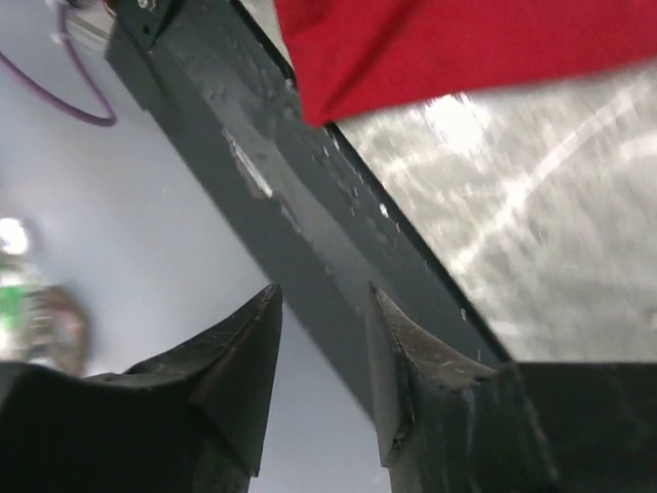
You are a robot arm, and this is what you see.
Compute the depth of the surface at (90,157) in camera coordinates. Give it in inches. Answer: 15.9
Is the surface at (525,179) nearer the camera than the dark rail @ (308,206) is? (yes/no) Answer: Yes
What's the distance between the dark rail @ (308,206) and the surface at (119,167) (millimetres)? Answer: 221
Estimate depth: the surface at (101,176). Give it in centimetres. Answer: 40.2
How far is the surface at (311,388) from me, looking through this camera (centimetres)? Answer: 32.7
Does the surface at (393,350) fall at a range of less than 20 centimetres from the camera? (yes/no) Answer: Yes
